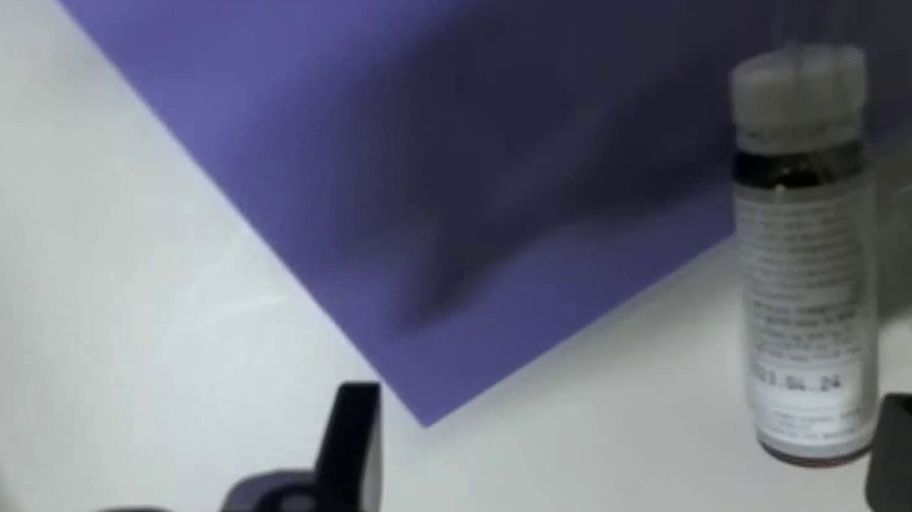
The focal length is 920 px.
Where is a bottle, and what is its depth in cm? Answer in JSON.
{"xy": [808, 275], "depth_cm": 16.6}
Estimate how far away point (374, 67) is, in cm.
17.7
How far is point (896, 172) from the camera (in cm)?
18.4
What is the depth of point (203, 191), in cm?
18.8
